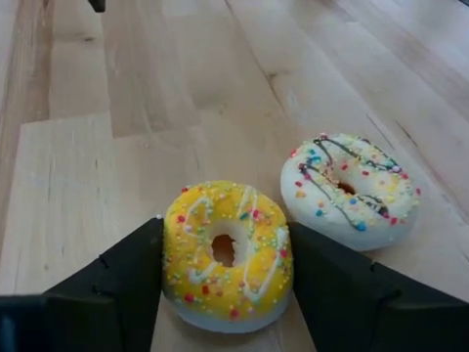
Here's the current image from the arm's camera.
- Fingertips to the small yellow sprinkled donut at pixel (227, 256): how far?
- 9mm
